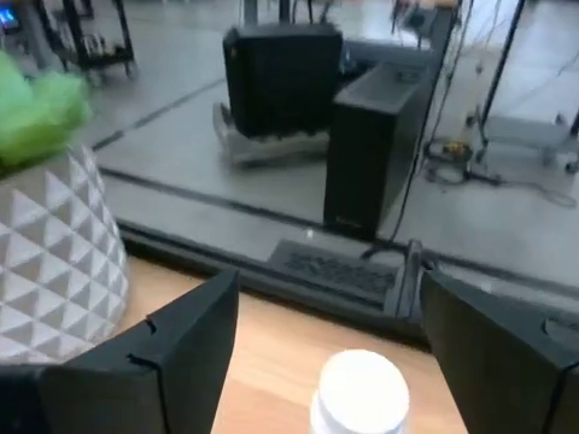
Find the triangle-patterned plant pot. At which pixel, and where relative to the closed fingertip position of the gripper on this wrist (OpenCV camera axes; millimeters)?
(5, 271), offset (-144, 7, 72)

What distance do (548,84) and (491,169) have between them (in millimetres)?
1621

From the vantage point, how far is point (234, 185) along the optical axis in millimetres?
1989

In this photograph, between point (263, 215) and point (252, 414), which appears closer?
point (252, 414)

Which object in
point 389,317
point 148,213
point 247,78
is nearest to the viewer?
point 389,317

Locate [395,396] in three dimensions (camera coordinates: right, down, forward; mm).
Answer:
(43, 72, 157)

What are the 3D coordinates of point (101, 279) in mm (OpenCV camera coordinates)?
(-112, 37, 232)

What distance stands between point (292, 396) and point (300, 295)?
0.214 feet

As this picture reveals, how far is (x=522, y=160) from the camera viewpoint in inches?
93.62

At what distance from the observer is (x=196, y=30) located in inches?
181.91

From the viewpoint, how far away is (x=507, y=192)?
2078 mm

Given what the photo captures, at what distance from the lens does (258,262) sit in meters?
0.289

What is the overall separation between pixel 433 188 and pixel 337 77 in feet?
2.540

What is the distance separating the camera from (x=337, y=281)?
667 millimetres

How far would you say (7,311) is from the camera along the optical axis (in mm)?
191

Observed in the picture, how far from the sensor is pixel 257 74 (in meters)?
1.901

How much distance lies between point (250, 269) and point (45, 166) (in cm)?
14.8

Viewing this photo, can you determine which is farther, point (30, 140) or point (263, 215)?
point (263, 215)
